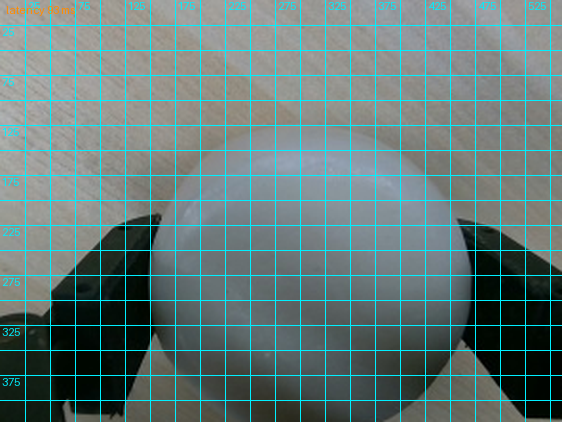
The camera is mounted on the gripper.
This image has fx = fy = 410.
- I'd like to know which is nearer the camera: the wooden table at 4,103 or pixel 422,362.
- pixel 422,362
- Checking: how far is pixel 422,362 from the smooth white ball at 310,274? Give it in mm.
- 29 mm
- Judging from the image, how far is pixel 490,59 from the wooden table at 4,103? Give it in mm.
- 126 mm
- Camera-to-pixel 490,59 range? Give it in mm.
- 107 mm
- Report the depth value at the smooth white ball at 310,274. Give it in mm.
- 74 mm
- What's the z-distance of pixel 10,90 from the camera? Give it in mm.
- 103 mm
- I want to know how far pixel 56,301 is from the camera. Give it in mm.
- 64 mm
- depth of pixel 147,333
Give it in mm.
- 84 mm
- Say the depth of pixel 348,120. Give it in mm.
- 109 mm
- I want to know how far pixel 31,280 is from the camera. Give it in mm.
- 117 mm
